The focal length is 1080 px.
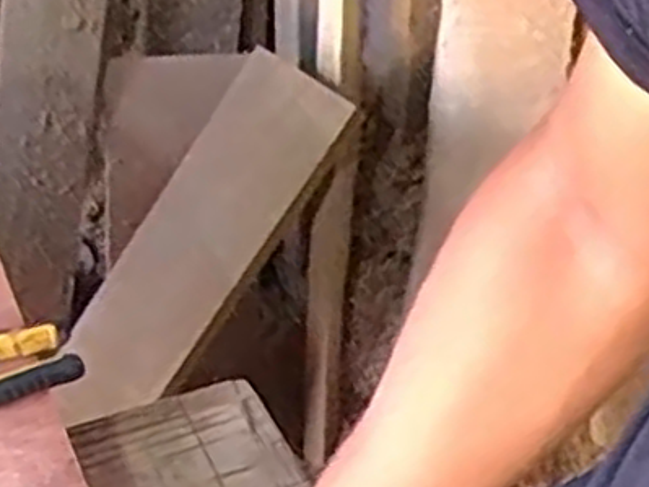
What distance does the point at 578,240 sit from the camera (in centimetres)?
39.8

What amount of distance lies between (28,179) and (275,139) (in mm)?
320

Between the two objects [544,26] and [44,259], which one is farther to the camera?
[44,259]

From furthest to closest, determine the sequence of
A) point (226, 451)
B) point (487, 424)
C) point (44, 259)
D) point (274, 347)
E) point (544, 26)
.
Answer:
point (274, 347)
point (44, 259)
point (544, 26)
point (226, 451)
point (487, 424)

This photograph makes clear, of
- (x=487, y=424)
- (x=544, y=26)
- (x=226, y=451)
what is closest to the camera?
(x=487, y=424)

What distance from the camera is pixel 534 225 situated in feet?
1.332

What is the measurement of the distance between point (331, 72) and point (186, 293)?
1.029ft

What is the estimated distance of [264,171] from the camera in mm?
1281

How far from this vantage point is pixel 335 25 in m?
1.274

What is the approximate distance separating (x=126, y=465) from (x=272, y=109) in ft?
2.265

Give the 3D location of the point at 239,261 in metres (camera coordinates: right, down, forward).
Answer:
(-0.102, 0.021, 1.292)

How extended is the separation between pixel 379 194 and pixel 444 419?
0.944 m

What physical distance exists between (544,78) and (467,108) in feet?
0.304

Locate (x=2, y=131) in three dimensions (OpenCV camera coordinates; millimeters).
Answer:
(-387, -135, 1279)

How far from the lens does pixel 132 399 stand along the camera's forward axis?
130.5 cm

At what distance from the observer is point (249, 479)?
0.676 meters

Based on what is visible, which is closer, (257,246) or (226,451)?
(226,451)

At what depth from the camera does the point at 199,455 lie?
0.686m

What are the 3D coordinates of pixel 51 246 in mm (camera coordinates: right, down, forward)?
(-364, 4, 1416)

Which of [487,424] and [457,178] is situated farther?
[457,178]

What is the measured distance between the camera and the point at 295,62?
1.292 meters

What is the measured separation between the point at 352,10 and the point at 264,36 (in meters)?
0.121

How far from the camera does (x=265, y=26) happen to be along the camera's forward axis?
1328 mm
